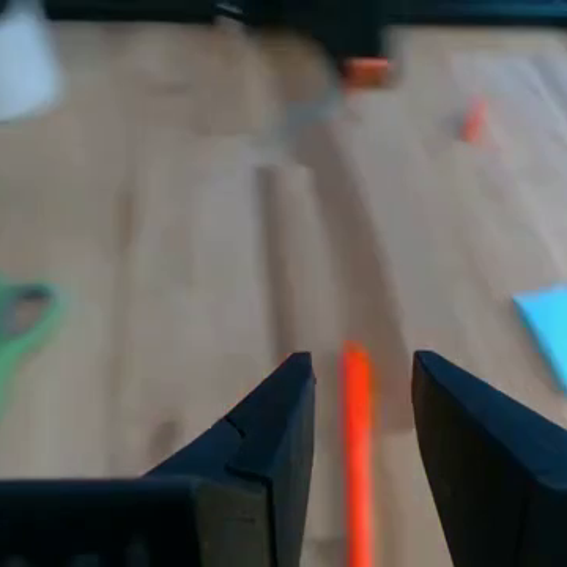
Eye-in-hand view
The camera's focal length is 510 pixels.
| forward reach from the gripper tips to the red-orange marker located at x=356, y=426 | 151 mm. |
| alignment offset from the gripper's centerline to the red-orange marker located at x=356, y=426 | Right 8 mm, down 124 mm. |
